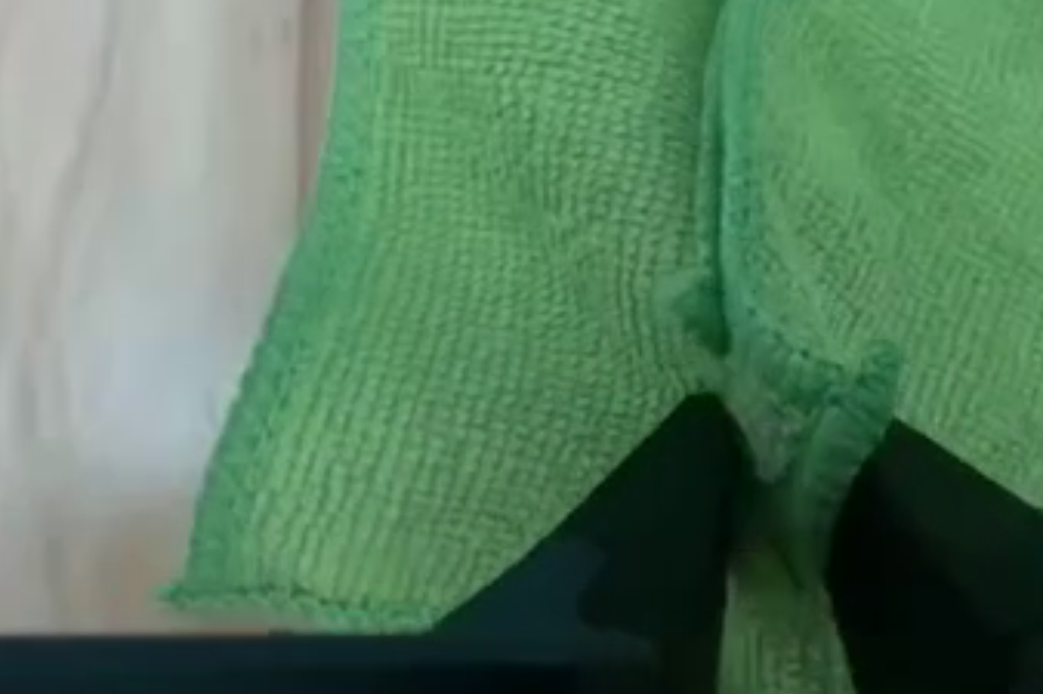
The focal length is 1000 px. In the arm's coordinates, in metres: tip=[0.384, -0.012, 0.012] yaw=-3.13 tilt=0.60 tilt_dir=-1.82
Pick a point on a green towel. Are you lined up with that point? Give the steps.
Green towel: at (995, 66)
Going straight down, the gripper lands at: (764, 438)
Offset right in the image ≈ 0.029 m
Offset up in the image ≈ 0.044 m
Image right, in the arm's axes = (cos(yaw), sin(yaw)) = (cos(-3.13), sin(-3.13)) = (-1.000, -0.012)
Image up, in the arm's axes = (-sin(yaw), cos(yaw)) = (0.012, -1.000)
Move = offset right × image right + offset up × image up = 0.029 × (-1.000, -0.012) + 0.044 × (0.012, -1.000) = (-0.028, -0.044) m
Goal = tip + move = (0.384, -0.012) + (-0.028, -0.044) = (0.356, -0.056) m
Length of the move = √((-0.028)² + (-0.044)²) = 0.052 m
Lined up (within 0.02 m)? 0.052 ≥ 0.02, so no
